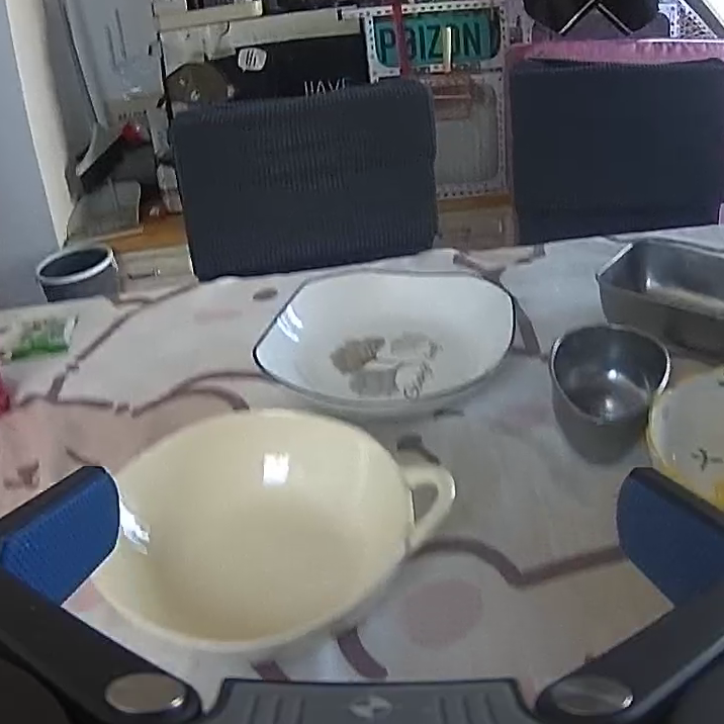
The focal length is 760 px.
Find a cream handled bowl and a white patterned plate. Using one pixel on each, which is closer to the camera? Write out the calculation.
Cream handled bowl: pixel (260, 532), depth ≈ 45.4 cm
White patterned plate: pixel (386, 345), depth ≈ 63.8 cm
Comparison: 45.4 < 63.8
Answer: cream handled bowl
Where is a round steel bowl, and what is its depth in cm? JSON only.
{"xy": [609, 390], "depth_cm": 53.9}
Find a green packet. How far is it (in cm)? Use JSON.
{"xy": [37, 335], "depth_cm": 70.9}
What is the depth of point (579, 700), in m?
0.058
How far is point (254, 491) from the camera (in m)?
0.469
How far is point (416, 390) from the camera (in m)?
0.572
